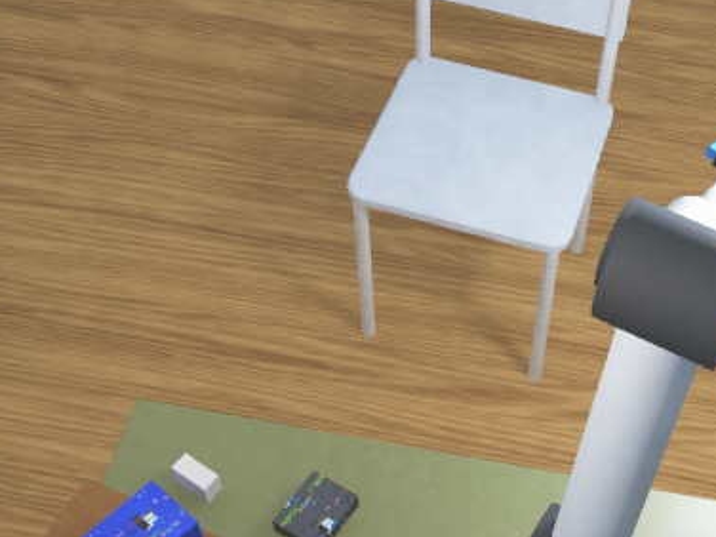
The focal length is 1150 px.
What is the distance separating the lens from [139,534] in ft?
4.572

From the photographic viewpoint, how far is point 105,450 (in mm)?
2389

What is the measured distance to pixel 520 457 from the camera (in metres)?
2.325

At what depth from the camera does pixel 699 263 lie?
0.930 meters

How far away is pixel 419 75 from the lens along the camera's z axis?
2381mm

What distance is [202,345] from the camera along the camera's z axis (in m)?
2.543

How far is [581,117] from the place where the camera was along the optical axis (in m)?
2.289

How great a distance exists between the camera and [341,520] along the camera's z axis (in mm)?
1441

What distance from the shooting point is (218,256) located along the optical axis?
2702mm
